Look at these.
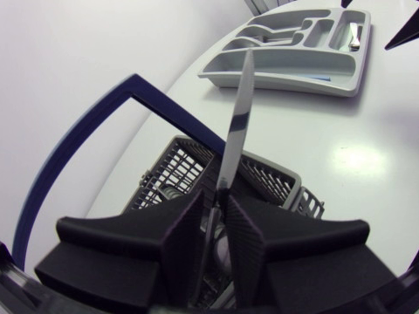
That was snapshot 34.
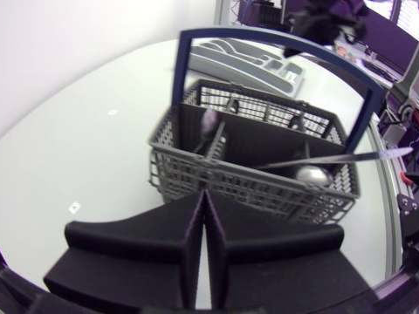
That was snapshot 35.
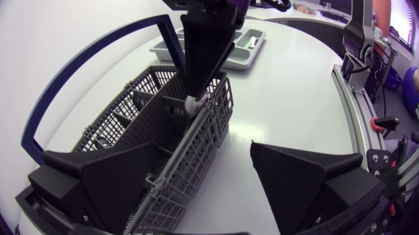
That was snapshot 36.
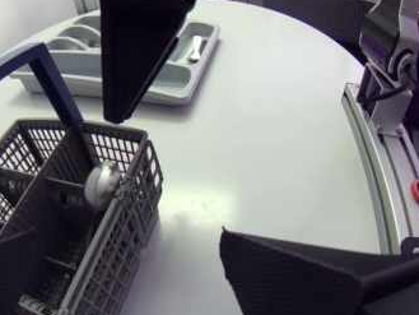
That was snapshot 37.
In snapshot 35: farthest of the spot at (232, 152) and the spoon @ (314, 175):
The spot at (232, 152)
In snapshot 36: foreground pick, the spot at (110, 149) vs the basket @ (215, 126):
The spot at (110, 149)
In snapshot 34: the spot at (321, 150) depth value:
0.222 metres
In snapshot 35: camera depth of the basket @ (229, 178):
0.175 metres
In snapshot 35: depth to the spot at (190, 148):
0.261 metres
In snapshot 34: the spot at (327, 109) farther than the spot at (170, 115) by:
0.126 metres
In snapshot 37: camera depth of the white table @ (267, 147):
0.386 metres
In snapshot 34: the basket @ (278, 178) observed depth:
0.125 metres
